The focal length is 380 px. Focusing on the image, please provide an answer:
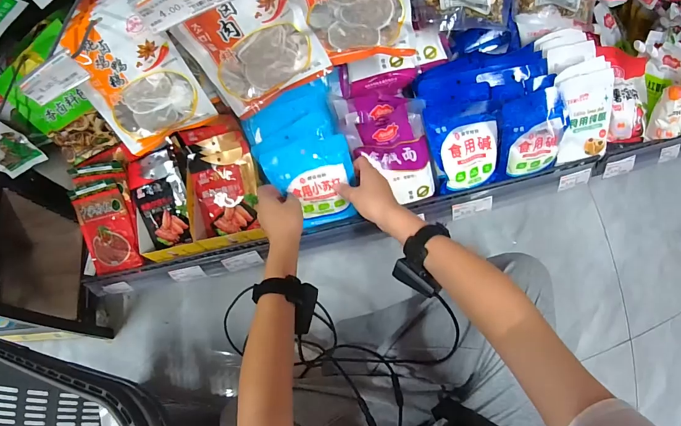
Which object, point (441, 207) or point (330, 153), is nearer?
point (330, 153)

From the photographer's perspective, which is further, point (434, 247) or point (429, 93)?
point (429, 93)

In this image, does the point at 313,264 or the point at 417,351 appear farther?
the point at 313,264

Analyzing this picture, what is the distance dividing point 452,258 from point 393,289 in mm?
357

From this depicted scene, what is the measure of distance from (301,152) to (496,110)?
12.66 inches

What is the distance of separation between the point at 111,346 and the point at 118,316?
84 mm

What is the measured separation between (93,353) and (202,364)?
1.125ft

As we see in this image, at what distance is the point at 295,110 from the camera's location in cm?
66.4

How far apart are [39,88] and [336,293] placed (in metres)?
0.643

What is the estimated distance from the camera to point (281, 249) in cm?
47.7

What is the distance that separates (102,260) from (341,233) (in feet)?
1.753

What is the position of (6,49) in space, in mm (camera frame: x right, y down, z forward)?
(-556, -300, 418)

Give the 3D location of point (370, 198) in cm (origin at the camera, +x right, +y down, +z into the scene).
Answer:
(4.1, -2.0, 51.9)

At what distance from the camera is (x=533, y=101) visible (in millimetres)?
523

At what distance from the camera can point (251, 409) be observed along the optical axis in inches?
13.07

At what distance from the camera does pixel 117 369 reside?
75.5 cm

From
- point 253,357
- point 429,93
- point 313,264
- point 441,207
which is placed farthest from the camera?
point 313,264

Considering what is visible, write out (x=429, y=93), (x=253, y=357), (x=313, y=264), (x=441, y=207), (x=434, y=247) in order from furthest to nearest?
(x=313, y=264) > (x=441, y=207) > (x=429, y=93) > (x=434, y=247) > (x=253, y=357)

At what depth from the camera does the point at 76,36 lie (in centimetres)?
35.3

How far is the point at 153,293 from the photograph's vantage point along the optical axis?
2.781 ft

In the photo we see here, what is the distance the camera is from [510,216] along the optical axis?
0.786 meters

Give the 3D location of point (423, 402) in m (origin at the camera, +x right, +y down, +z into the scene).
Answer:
(0.150, 0.303, 0.560)

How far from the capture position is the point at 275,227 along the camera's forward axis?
50.1 centimetres
